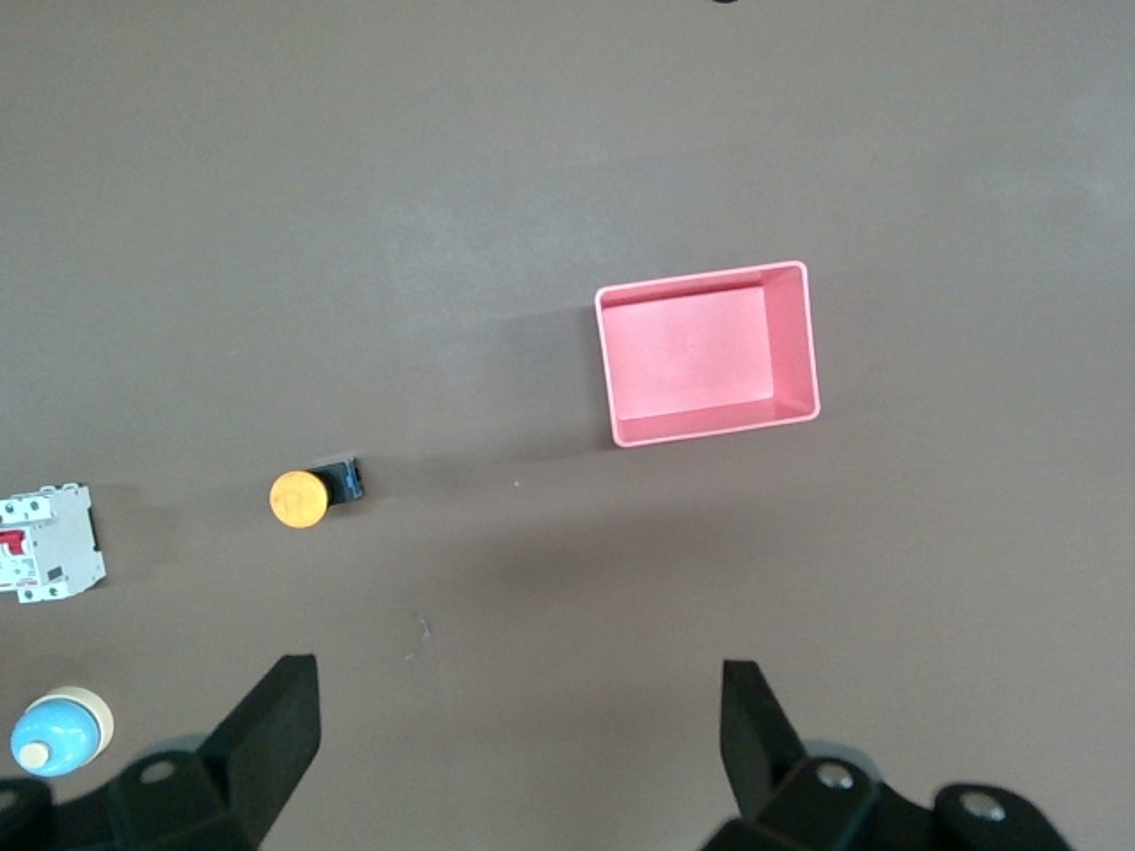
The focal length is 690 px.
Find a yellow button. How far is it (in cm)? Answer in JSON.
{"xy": [297, 497], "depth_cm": 45.5}
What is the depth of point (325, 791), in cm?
56.8
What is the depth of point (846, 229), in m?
0.526
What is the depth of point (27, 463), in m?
0.523
